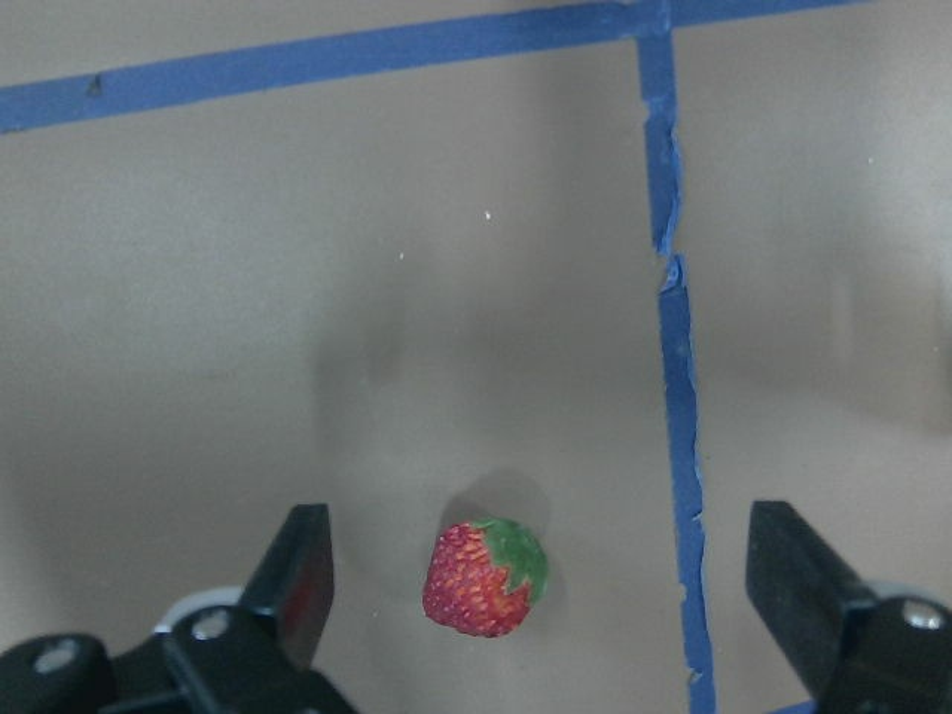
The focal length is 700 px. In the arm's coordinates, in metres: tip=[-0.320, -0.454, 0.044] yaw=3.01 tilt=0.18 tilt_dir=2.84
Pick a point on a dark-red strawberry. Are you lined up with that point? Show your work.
Dark-red strawberry: pixel (487, 573)
Where the gripper would land: (502, 450)
Error right in the image: about -0.009 m
Error up in the image: about -0.025 m
Image right, in the arm's axes = (cos(yaw), sin(yaw)) = (cos(3.01), sin(3.01)) = (-0.991, 0.131)
Image up, in the arm's axes = (-sin(yaw), cos(yaw)) = (-0.131, -0.991)
Move = error right * image right + error up * image up = -0.009 * (-0.991, 0.131) + (-0.025) * (-0.131, -0.991) = (0.012, 0.024) m
Target = tip + move = (-0.320, -0.454) + (0.012, 0.024) = (-0.308, -0.430) m
Length of the move = sqrt(0.012^2 + 0.024^2) = 0.027 m
Lined up (within 0.02 m)? 0.027 >= 0.02, so no
